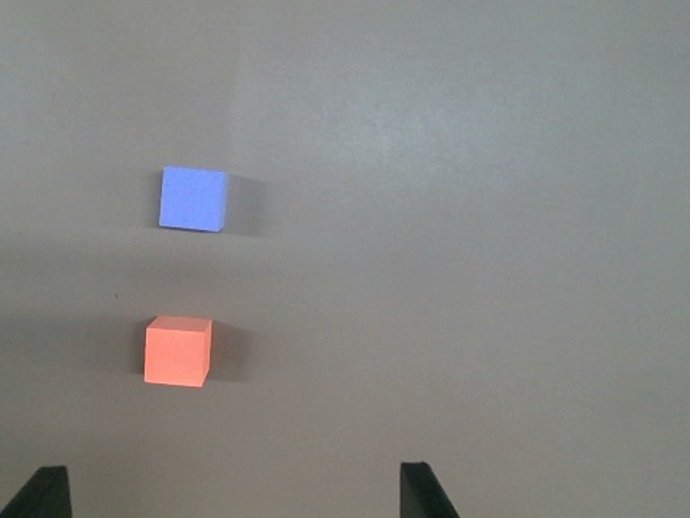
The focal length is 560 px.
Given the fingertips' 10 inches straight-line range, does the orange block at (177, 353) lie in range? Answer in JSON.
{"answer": false}

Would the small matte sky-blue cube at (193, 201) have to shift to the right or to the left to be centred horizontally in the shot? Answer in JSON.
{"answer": "right"}

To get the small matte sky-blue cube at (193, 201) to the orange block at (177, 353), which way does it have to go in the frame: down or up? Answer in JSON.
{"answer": "down"}

